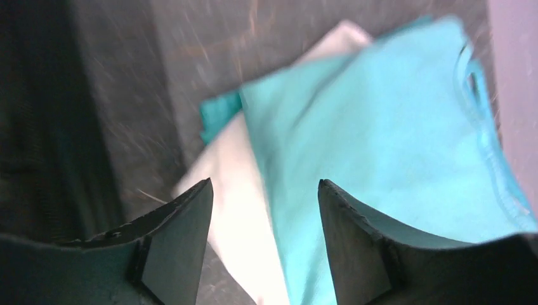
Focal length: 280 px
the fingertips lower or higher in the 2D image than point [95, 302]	Higher.
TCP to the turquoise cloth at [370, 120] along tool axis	8.1 cm.
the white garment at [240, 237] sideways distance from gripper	Left: 2.1 cm.
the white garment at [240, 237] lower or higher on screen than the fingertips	Lower.
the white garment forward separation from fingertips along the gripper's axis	0.6 cm.
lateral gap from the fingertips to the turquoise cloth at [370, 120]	Right: 8.6 cm.
